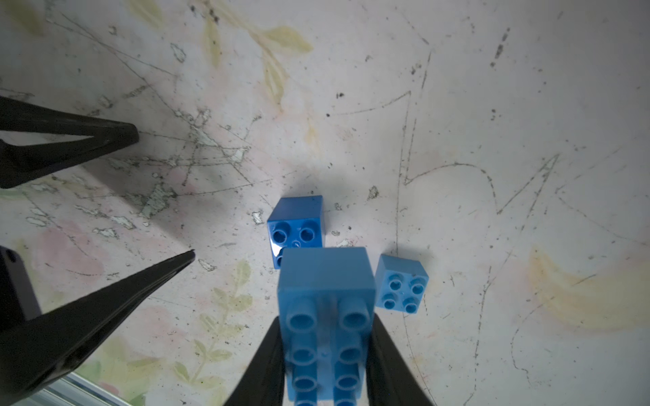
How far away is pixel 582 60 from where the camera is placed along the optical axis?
0.135 m

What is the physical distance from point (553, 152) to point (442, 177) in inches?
2.82

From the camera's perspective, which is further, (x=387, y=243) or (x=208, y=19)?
(x=387, y=243)

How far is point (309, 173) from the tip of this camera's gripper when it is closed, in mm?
96

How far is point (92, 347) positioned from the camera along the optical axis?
4.96 inches

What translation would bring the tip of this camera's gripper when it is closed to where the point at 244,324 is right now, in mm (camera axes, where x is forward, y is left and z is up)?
(114, 72, -57)

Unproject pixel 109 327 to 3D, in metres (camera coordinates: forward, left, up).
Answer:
(0.127, 0.119, -0.067)

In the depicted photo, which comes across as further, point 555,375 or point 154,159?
point 555,375

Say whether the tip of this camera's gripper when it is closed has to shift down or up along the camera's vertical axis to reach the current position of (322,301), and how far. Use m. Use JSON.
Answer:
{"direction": "up", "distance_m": 0.020}

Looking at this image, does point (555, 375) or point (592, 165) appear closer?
point (592, 165)

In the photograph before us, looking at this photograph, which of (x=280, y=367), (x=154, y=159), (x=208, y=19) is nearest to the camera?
(x=280, y=367)

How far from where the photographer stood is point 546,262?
0.177 m

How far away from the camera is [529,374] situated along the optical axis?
213 mm

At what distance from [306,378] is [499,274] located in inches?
7.02

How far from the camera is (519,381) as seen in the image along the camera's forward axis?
21.6 cm

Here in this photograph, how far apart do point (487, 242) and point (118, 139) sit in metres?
0.269

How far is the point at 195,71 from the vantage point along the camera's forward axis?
5.73 inches

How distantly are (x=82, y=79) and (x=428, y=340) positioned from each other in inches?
12.75

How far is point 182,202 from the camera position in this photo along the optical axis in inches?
6.85

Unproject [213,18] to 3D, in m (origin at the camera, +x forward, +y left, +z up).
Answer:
(0.136, 0.065, 0.101)

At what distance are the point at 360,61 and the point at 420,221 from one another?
0.111 meters

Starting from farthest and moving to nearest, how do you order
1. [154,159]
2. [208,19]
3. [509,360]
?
[509,360]
[154,159]
[208,19]

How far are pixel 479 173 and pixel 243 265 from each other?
0.622 ft

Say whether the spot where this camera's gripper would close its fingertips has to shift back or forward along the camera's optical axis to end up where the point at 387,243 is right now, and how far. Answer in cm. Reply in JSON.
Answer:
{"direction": "forward", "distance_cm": 8.2}

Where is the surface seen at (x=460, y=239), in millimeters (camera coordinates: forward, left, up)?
(174, -105, -28)

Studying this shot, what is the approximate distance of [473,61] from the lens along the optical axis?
0.137 metres

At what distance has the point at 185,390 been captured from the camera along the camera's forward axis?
240 mm
